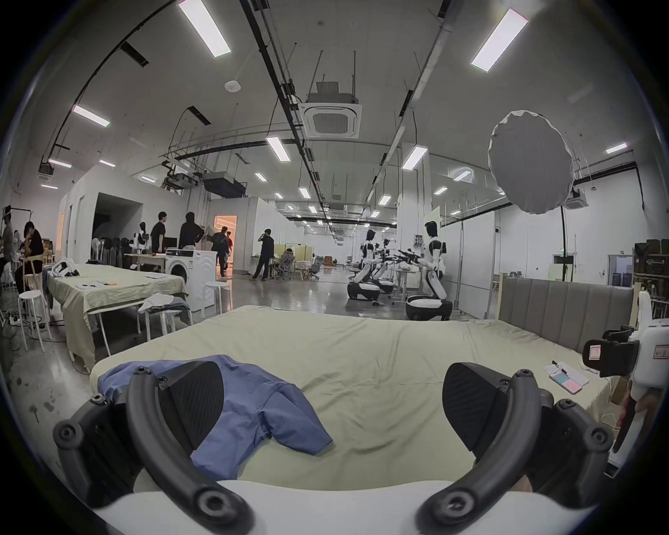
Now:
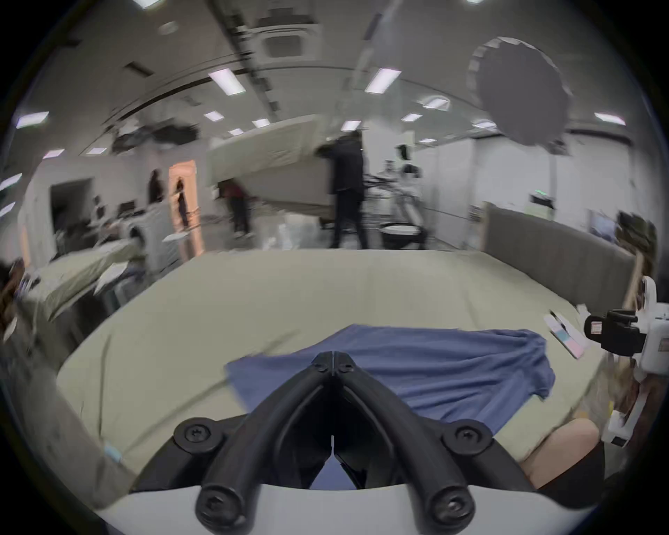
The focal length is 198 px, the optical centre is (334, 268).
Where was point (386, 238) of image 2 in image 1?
[412, 310]
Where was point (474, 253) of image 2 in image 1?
[491, 321]
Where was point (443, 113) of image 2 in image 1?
[468, 184]
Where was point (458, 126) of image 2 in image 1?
[482, 197]
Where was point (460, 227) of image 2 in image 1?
[482, 298]
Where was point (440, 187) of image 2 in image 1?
[464, 260]
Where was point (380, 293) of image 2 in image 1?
[401, 352]
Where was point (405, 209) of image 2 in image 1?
[431, 283]
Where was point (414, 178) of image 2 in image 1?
[440, 253]
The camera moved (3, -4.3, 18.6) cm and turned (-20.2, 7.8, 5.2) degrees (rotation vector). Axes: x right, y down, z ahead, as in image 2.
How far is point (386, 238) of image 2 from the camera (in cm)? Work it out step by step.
Same point in image 1: (412, 310)
Lens distortion: small
With the camera's turn undone = (412, 310) rotated by (20.2, -7.8, -5.2) degrees = (382, 233)
Parallax in y = 233 - 238 = -5 px, too small to triangulate
Depth by eye ~ 284.7 cm
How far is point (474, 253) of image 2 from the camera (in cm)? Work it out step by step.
Same point in image 1: (491, 321)
Lens distortion: too large to triangulate
Depth by eye ~ 119.0 cm
